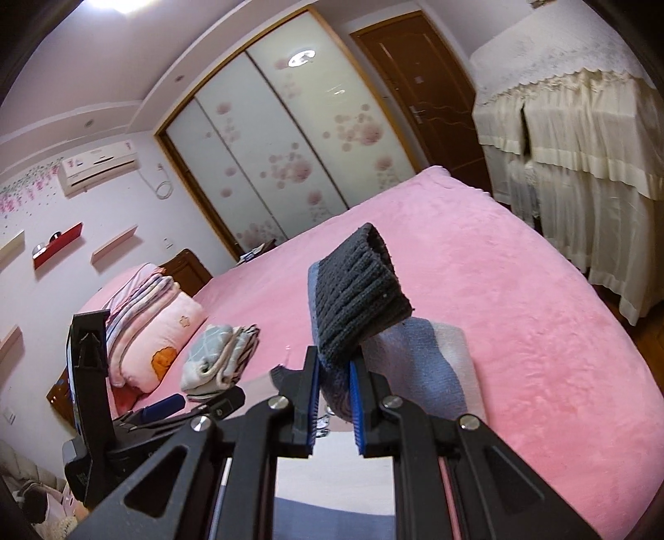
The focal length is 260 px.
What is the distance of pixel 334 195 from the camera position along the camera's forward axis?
219.6 centimetres

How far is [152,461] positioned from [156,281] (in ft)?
4.502

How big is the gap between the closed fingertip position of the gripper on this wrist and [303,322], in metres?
0.585

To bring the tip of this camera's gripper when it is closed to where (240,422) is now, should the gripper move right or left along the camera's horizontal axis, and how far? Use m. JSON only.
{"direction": "left", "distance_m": 0.031}

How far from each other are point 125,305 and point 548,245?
5.073 feet

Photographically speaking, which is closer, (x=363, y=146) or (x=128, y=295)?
(x=128, y=295)

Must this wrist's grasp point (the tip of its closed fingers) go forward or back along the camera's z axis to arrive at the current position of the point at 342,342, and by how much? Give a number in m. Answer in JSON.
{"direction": "back", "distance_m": 0.022}

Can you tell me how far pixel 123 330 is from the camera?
85.8cm

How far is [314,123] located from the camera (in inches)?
72.88

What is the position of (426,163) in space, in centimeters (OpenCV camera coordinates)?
(97.8, -128.1, 230.9)

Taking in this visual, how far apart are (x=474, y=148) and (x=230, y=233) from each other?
2888mm

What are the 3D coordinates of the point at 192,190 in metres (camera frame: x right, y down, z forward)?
(-1.542, -1.043, 2.328)

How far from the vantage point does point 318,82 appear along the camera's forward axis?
1.621 metres

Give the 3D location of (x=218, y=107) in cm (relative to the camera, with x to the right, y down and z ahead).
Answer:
(-110.5, -172.3, 181.8)

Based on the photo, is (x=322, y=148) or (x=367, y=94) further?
(x=322, y=148)

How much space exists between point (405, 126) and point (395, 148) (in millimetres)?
665

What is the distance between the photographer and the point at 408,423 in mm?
67

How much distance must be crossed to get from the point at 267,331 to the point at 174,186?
231.8cm

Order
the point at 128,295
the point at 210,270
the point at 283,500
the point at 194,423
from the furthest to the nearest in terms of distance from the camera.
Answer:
the point at 210,270 > the point at 128,295 > the point at 283,500 > the point at 194,423

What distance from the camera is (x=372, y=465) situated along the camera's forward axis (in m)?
0.274

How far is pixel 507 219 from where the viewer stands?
20.33 inches

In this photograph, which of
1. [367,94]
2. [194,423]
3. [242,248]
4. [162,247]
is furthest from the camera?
[242,248]

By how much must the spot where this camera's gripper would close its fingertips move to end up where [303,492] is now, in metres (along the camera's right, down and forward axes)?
(-0.044, 0.261, 0.148)

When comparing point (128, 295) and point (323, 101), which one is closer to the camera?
point (128, 295)

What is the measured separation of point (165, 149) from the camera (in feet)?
6.743

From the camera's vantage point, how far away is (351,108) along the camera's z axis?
5.678 feet

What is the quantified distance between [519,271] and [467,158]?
2.592m
